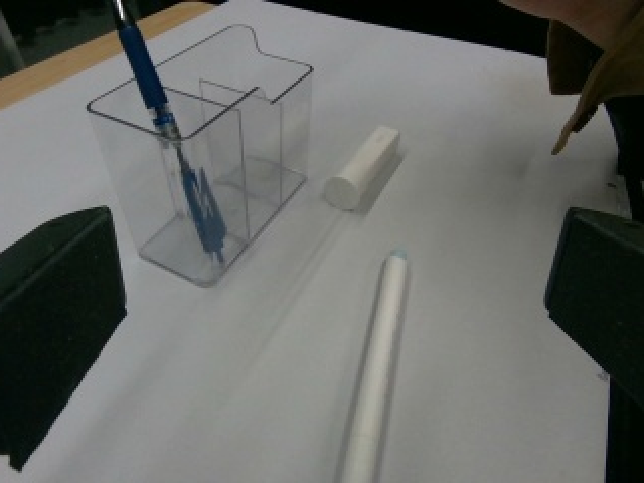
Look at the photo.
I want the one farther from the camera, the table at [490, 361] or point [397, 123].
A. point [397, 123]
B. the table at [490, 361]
A
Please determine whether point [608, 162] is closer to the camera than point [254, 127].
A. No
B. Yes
A
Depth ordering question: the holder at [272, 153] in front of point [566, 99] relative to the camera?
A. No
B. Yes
B
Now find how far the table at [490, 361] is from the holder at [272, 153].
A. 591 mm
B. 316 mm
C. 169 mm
C
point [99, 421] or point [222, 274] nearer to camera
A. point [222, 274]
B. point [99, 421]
B
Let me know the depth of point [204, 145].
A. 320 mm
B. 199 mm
B
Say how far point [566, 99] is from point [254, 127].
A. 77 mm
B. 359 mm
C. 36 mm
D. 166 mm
B
